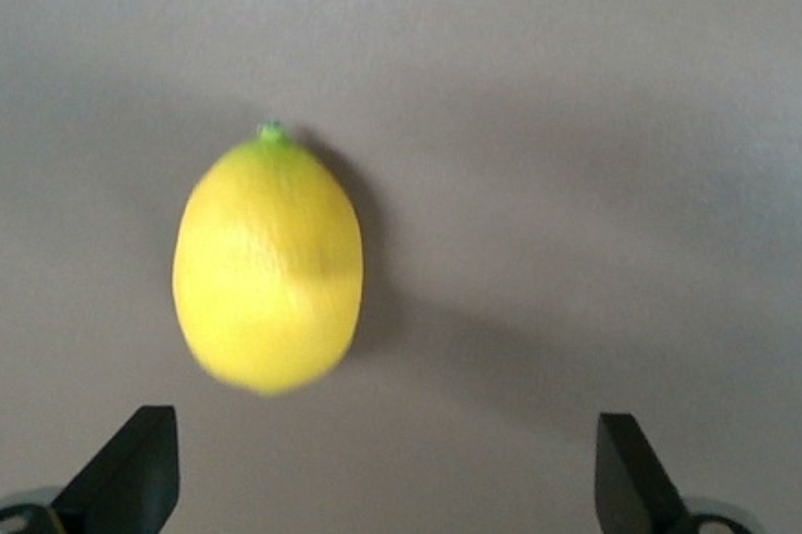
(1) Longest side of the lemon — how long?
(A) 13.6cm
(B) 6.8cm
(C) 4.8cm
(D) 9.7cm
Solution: (D) 9.7cm
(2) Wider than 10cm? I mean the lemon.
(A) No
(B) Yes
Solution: (A) No
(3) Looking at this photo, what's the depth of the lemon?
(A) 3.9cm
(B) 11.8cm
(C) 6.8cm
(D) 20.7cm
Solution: (D) 20.7cm
